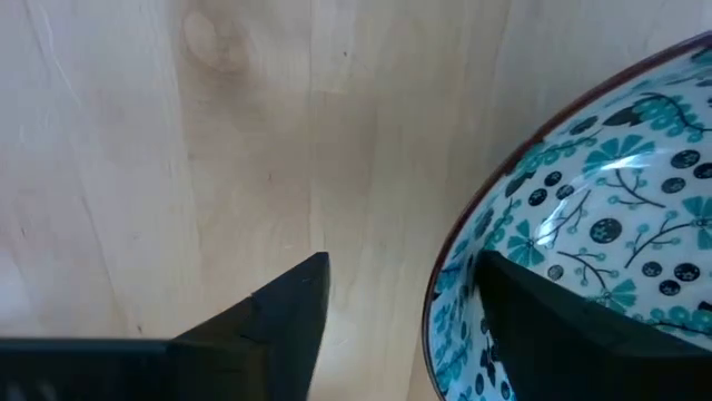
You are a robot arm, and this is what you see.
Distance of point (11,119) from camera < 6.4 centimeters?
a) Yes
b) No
b) No
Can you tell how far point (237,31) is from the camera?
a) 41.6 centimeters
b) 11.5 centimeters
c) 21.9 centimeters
b) 11.5 centimeters
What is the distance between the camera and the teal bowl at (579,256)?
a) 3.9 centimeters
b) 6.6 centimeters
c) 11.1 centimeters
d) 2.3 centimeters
c) 11.1 centimeters
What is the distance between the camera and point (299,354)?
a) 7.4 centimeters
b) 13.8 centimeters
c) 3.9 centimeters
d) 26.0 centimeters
a) 7.4 centimeters
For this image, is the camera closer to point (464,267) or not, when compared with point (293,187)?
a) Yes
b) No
a) Yes
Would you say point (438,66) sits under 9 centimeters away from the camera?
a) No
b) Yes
a) No
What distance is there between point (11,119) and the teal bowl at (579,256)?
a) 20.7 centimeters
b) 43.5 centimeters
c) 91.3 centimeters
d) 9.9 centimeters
a) 20.7 centimeters
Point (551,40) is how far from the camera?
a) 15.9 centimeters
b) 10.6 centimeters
b) 10.6 centimeters
